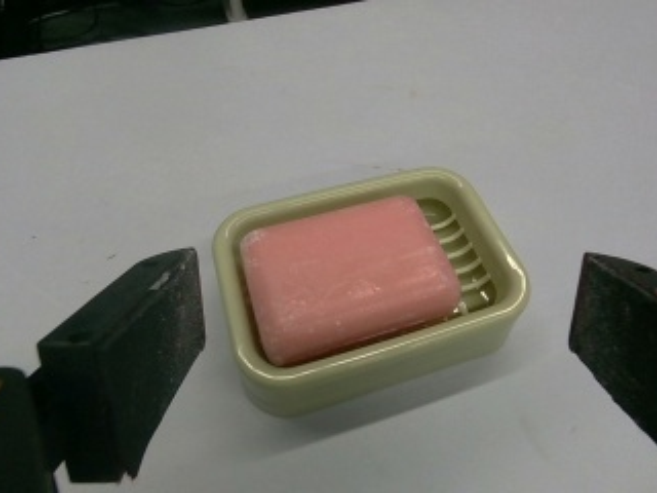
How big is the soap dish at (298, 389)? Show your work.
Physical size ~ 11.9 cm
Endpoints: (228, 324), (507, 245)
Size in pixels = sqrt((507 - 228)**2 + (324 - 245)**2) = 290 px
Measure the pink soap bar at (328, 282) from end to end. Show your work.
Physical size ~ 7.6 cm
Endpoints: (251, 303), (443, 253)
Size in pixels = sqrt((443 - 251)**2 + (303 - 253)**2) = 198 px
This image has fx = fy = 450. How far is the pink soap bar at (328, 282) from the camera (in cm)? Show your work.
Distance = focal length * physical size / size in pixels = 450 * 7.6 / 198 = 17.3 cm
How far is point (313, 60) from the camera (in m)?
0.314
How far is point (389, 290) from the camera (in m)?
0.164
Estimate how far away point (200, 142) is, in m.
0.266
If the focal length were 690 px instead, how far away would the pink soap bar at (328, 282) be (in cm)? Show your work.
Distance = focal length * physical size / size in pixels = 690 * 7.6 / 198 = 26.5 cm
